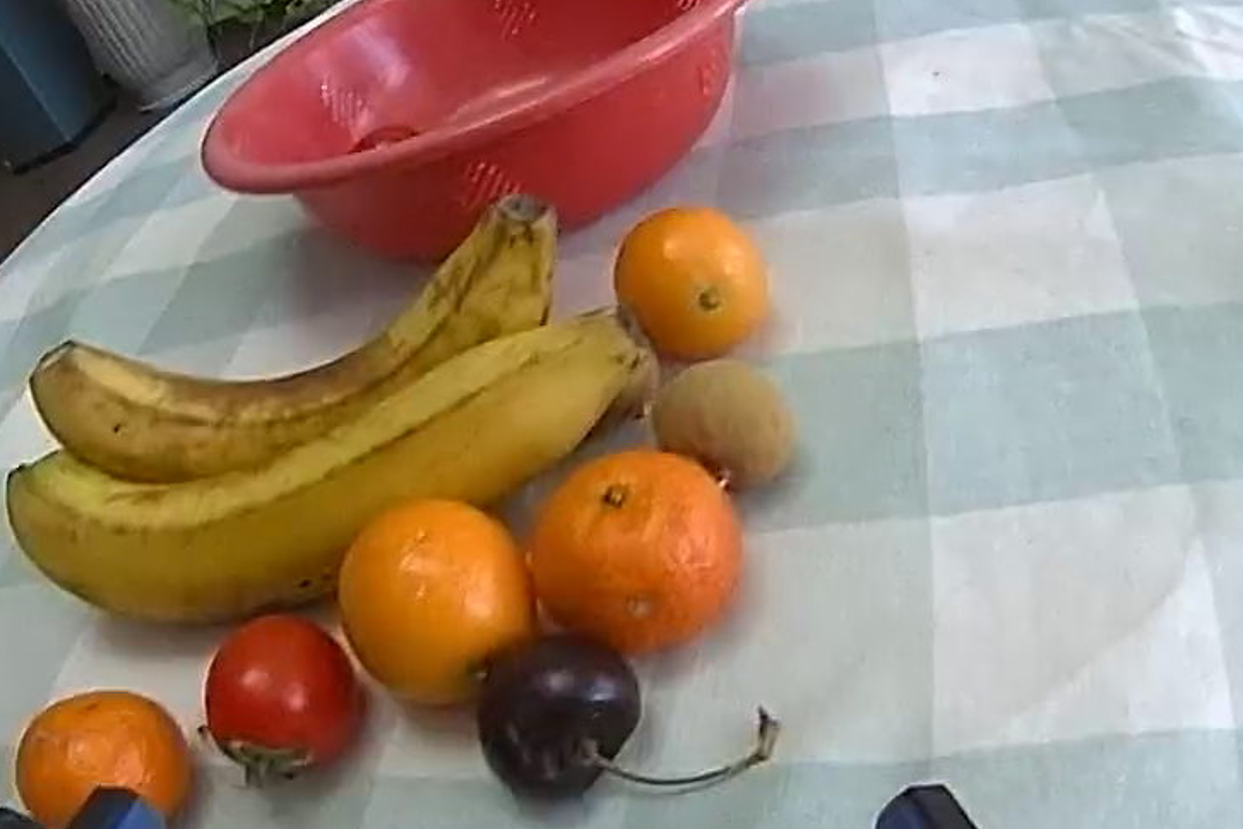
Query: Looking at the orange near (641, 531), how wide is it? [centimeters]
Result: It measures about 3.8 cm.
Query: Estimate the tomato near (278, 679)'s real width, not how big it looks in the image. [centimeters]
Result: It measures about 3.1 cm.
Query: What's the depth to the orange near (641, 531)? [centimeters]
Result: Roughly 18.3 cm from the viewpoint.
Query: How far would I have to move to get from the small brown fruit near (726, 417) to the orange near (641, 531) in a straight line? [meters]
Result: I'd say 0.036 m.
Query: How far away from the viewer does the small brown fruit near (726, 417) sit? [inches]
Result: About 8.0 in.
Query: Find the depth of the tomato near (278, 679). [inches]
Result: About 7.8 in from the camera.
